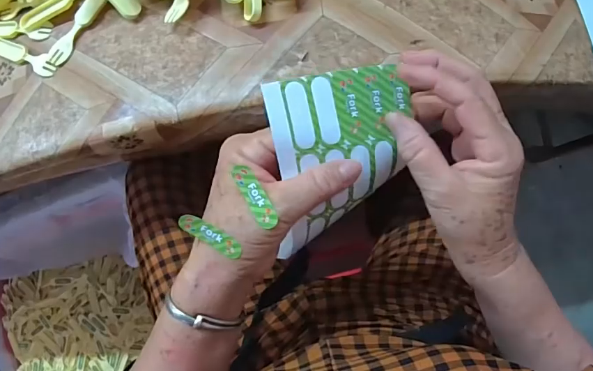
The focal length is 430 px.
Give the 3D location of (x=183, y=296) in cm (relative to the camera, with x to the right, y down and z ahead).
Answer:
(-7.4, 7.2, 26.8)

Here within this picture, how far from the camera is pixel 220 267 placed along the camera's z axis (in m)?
0.263

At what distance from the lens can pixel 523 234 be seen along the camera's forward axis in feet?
3.899

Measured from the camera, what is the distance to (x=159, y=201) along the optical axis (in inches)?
19.42

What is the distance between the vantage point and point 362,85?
264mm

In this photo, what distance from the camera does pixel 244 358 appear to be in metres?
0.394

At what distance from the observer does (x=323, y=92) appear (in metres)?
0.262

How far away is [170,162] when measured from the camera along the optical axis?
493 mm

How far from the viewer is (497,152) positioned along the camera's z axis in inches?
9.15

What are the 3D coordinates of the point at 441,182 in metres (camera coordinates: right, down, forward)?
(0.086, -0.005, 0.247)

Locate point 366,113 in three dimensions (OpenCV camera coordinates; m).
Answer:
(0.044, -0.046, 0.268)

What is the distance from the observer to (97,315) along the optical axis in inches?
36.20
